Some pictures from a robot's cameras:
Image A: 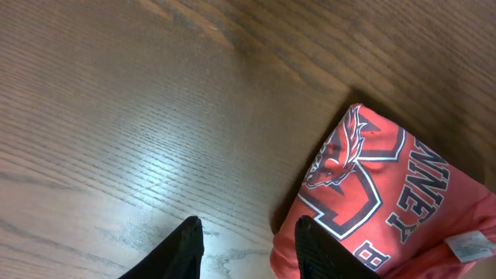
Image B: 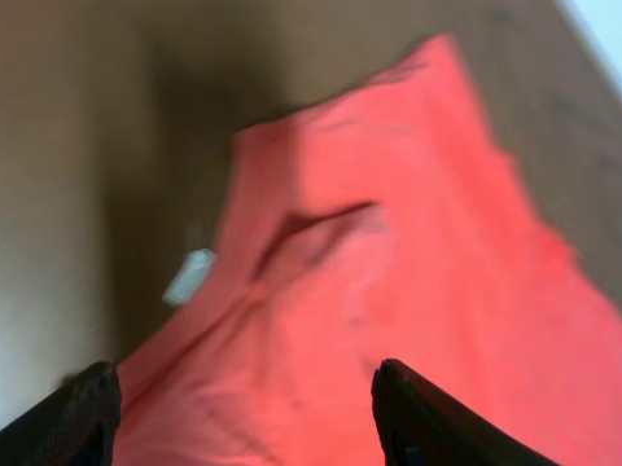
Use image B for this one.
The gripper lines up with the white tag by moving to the left.
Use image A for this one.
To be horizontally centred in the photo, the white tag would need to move left.
